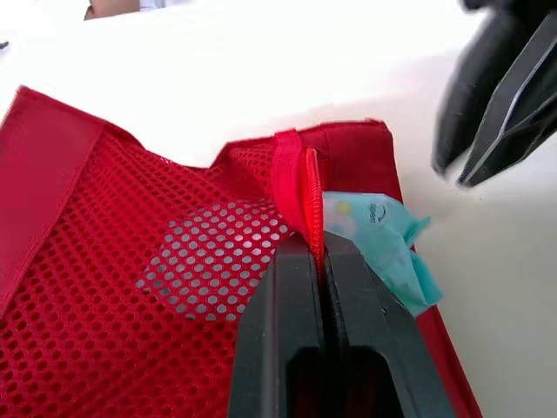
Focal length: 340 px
(1) I need the actual distance from the surface at x=217, y=164 to the surface at x=310, y=214, not the on-screen one.
[A] 7.5 cm
[B] 4.5 cm
[C] 2.7 cm
Solution: [A]
(2) Is it the case that the surface at x=85, y=385 lies farther from the camera than the surface at x=368, y=137?
[A] No
[B] Yes
Solution: [A]
(3) Tell me how far it is between the surface at x=85, y=385 and the surface at x=8, y=306.
[A] 12.5 cm
[B] 4.4 cm
[C] 7.4 cm
Solution: [B]
(4) Find the distance between the surface at x=310, y=214 and the camera.
[A] 5.1 cm
[B] 8.9 cm
Solution: [B]
(5) Compared with the surface at x=204, y=197, is the surface at x=374, y=238 closer to the camera?
[A] No
[B] Yes
Solution: [B]
(6) Say the depth of the surface at x=217, y=164.
[A] 28.8 cm
[B] 4.2 cm
[C] 8.0 cm
[D] 15.2 cm
Solution: [D]
(7) Give the depth of the surface at x=8, y=306 relative to the camera.
[A] 11.5 cm
[B] 6.7 cm
Solution: [A]
